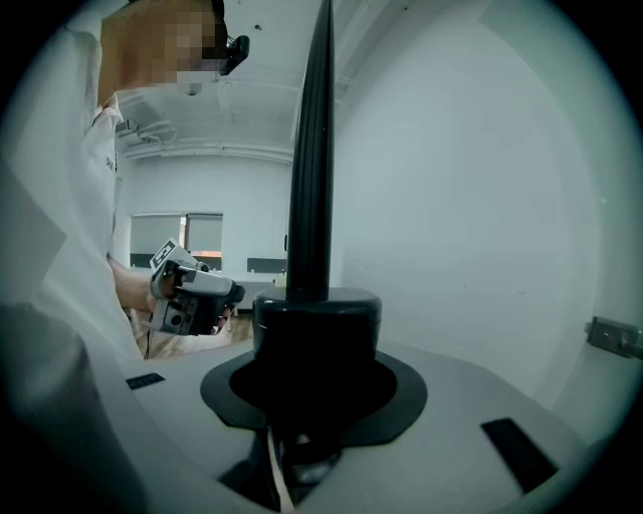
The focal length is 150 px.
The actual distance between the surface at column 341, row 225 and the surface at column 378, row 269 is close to 0.74 metres.
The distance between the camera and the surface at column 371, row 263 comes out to 1.11 metres.
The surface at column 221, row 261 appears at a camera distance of 2.35 metres.
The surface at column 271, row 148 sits 2.16 metres from the camera.
